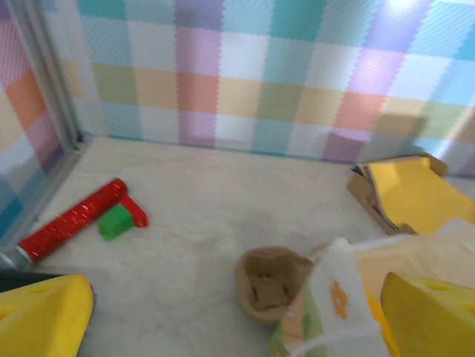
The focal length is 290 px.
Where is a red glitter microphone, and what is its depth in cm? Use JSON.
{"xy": [37, 245], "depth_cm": 42.6}
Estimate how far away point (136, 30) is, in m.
0.543
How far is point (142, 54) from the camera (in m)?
0.573
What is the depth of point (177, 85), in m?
0.612
